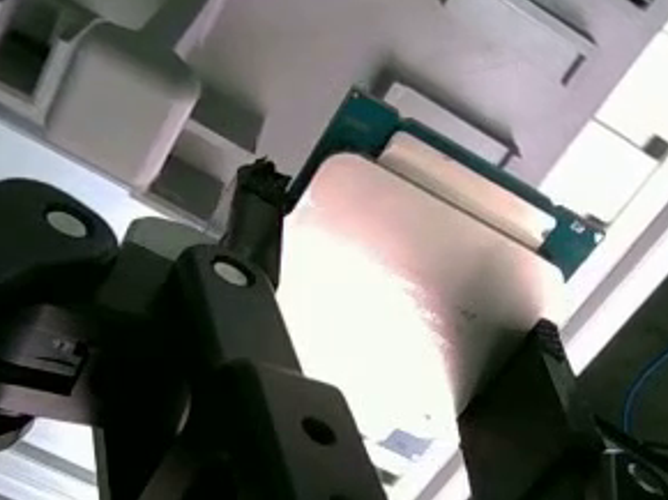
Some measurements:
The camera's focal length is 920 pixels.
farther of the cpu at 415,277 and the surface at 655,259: The surface at 655,259
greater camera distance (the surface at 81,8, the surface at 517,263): The surface at 81,8
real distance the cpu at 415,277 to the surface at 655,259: 26cm
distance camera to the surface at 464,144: 35cm
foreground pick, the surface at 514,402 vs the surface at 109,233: The surface at 109,233
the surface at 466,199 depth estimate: 16cm
